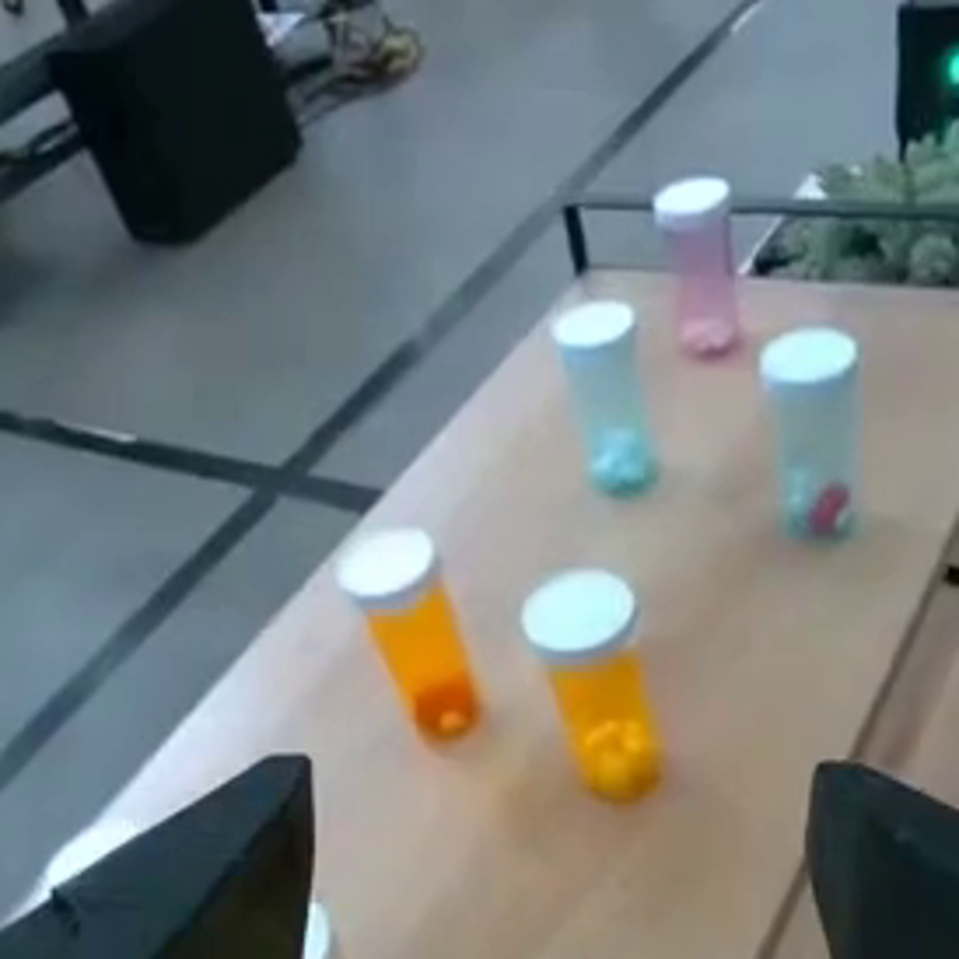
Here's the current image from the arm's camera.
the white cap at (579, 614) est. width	2.6cm.
